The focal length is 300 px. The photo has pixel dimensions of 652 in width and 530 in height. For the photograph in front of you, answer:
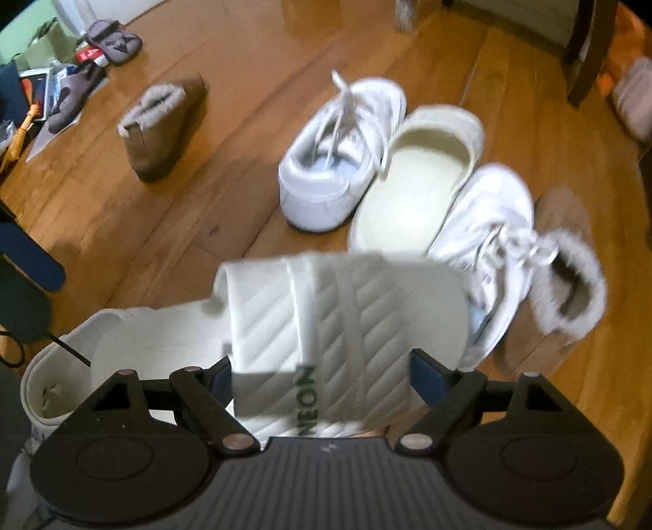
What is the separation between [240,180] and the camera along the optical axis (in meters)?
0.349

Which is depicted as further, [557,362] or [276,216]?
[276,216]

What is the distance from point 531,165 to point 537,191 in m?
0.047

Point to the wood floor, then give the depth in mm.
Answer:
[204,212], 338 mm

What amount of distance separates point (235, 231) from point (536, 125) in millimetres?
481

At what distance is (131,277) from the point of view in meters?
0.318

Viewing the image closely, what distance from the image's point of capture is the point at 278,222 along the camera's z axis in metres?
0.324

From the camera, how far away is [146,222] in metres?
0.343

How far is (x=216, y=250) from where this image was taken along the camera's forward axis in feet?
1.045

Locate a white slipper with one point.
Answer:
(45, 379)

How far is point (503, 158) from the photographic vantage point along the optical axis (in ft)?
1.086

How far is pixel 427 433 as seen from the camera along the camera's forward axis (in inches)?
2.30

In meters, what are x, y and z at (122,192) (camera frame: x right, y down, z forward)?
(-0.304, -0.135, 0.368)

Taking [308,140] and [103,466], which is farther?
[308,140]

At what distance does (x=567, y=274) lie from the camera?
0.239 m

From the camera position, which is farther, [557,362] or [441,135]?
[441,135]

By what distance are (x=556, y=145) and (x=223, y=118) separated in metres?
0.520

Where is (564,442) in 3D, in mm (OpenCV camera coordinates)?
(52, 35, 44)

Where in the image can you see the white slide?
(342,326)

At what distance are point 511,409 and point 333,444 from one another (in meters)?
0.046
